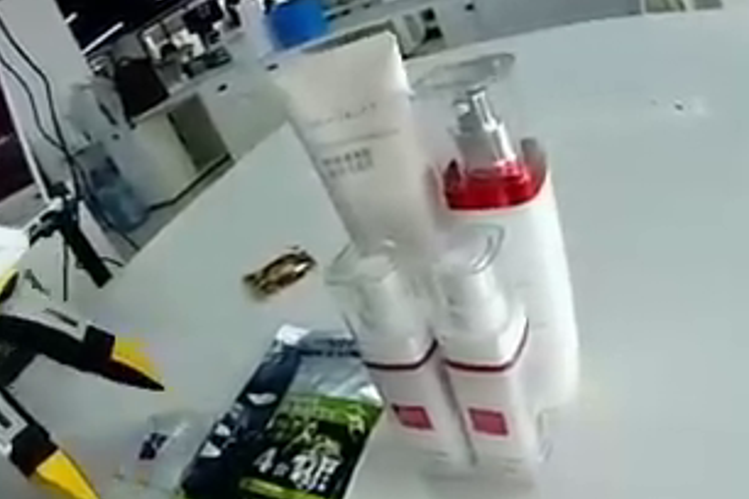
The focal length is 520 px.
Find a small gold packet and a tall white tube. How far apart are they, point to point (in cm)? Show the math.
Small gold packet: pixel (277, 277), depth ≈ 46.6 cm
Tall white tube: pixel (356, 138), depth ≈ 19.9 cm
Difference in the image plane ≈ 6.8 cm
Depth difference = 46.6 − 19.9 = 26.7 cm
Straight-line distance = √(difference in the image plane² + depth difference²) = √(6.8² + 26.7²) = 27.6 cm
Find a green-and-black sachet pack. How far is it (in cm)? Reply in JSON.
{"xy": [290, 439], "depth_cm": 29.0}
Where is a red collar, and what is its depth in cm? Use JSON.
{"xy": [488, 187], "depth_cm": 17.6}
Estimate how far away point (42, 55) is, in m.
3.324
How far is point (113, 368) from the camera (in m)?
0.320
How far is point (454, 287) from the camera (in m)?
0.161
